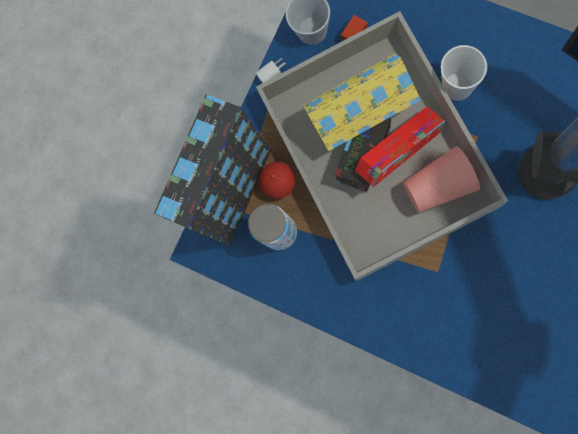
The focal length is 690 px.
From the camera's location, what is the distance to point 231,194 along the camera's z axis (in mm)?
1187

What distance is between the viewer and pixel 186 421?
6.692 ft

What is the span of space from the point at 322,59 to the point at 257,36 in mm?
947

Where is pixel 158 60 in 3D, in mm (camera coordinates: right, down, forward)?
(-418, -501, 2204)

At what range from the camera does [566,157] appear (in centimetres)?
103.9

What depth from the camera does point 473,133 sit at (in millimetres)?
1283

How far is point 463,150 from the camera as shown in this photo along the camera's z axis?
1.278m

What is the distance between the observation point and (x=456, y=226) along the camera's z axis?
119.1 cm

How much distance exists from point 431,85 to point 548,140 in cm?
25.9

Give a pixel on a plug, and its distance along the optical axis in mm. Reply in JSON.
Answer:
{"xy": [269, 70], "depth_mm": 1320}

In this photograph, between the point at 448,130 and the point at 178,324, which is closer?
the point at 448,130

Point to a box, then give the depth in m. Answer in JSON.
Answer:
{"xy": [399, 146], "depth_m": 1.201}

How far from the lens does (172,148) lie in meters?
2.158

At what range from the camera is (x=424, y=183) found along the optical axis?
120.1 centimetres

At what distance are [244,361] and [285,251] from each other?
83.1cm

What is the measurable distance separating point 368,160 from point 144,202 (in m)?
1.137

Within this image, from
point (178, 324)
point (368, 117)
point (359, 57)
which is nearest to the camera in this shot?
point (368, 117)

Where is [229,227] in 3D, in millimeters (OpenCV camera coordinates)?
(-108, 18, 1258)

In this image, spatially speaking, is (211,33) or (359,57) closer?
(359,57)

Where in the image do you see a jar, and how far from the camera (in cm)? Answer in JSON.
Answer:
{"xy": [272, 227], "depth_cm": 116.0}
